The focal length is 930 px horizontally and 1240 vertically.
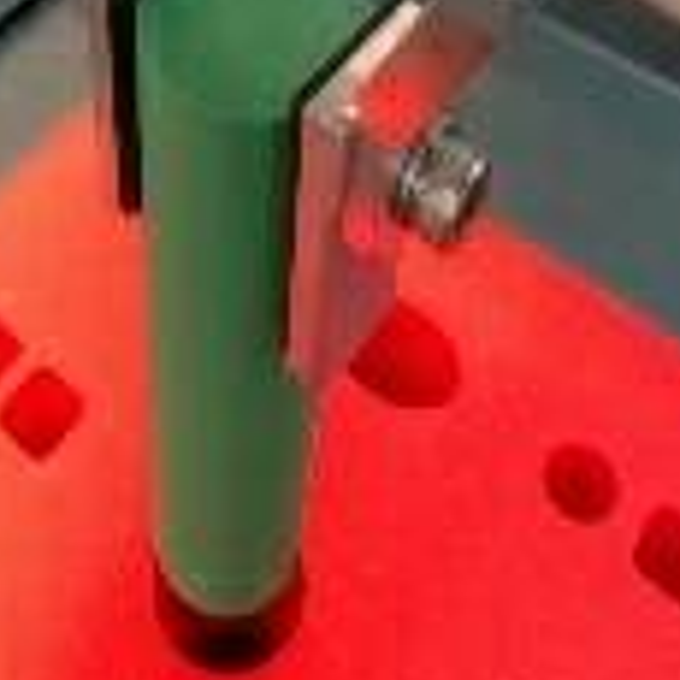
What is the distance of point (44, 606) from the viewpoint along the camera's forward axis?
20.1 centimetres

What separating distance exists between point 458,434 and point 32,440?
111 mm

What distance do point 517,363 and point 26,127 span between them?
209mm

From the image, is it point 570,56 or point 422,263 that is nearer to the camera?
point 422,263

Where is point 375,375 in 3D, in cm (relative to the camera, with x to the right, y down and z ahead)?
(0.9, 0.8, 27.1)

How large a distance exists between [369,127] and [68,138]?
0.645 feet

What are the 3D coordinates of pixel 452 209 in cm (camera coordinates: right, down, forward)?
(1.3, -1.1, 11.2)

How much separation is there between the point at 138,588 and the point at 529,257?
0.429ft

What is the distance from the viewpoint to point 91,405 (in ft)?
0.759

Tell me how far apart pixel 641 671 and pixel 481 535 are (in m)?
0.040

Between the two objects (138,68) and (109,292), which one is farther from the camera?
(109,292)

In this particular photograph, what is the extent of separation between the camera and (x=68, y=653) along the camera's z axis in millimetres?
196

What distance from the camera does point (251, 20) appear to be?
0.411 ft

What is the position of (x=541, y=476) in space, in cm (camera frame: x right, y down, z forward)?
(4.8, 2.5, 23.1)

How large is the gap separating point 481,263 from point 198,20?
155 mm

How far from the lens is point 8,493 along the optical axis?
0.707ft

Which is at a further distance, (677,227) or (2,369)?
(677,227)

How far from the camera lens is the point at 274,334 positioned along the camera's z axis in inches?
5.48

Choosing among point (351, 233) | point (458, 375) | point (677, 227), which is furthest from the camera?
point (677, 227)

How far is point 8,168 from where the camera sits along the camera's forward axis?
0.340 metres

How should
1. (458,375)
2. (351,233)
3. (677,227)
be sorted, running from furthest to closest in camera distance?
(677,227)
(458,375)
(351,233)

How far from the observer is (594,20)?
0.400m

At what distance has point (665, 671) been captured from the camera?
0.208m
